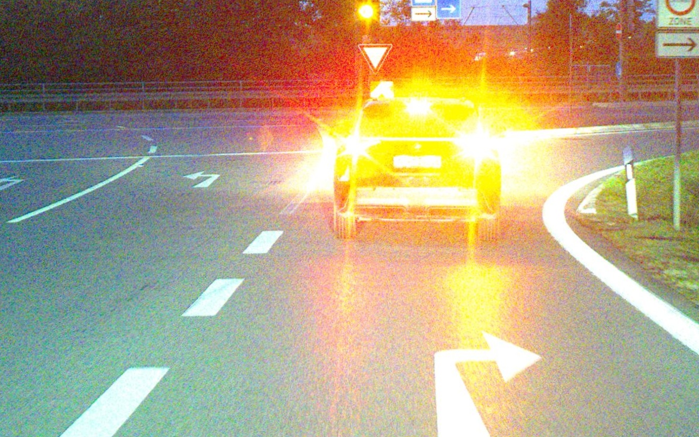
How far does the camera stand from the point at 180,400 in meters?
11.1

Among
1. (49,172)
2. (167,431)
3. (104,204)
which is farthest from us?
(49,172)

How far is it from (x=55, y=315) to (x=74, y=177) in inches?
879

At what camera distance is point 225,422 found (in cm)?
1033

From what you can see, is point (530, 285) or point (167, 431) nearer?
point (167, 431)

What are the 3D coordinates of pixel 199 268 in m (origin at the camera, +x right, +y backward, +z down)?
(-1.44, -19.70, 0.48)

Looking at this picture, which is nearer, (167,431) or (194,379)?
(167,431)

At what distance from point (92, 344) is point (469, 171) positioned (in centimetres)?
833

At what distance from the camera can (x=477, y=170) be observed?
2147cm

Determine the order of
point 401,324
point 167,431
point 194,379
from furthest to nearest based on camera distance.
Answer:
point 401,324 > point 194,379 > point 167,431

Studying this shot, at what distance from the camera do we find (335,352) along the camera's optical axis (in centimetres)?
1316

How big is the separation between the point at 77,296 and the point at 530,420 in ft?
24.8

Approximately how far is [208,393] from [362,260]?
9161mm

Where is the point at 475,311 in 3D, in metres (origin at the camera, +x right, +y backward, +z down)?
(0.97, -15.77, 0.71)

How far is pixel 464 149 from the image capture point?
21391 mm

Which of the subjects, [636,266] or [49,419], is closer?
[49,419]

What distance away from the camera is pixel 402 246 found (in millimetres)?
22172

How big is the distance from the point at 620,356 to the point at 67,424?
440 centimetres

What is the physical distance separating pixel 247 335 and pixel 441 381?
263 centimetres

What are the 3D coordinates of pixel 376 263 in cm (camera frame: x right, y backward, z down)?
(27, -2020, 44)

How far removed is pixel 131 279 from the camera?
18519mm

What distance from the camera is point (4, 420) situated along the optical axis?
1063cm

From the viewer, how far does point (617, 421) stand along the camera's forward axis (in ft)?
34.2
